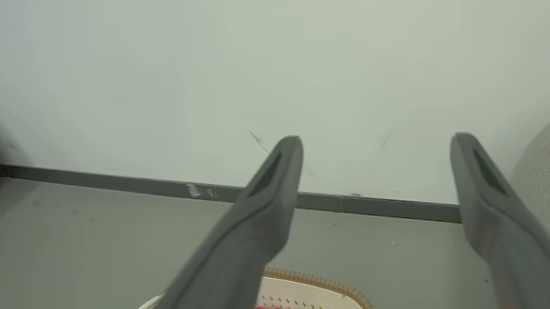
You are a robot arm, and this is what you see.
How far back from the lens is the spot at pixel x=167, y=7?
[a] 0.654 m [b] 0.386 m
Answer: a
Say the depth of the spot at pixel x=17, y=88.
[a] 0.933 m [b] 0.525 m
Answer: a
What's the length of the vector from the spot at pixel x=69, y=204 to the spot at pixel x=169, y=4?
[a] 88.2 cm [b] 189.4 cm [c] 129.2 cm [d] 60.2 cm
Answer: d
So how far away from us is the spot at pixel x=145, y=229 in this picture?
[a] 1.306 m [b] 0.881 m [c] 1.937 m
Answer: b
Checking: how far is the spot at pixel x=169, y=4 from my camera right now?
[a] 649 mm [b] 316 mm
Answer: a
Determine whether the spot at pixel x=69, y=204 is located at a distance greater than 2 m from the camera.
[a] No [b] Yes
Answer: a
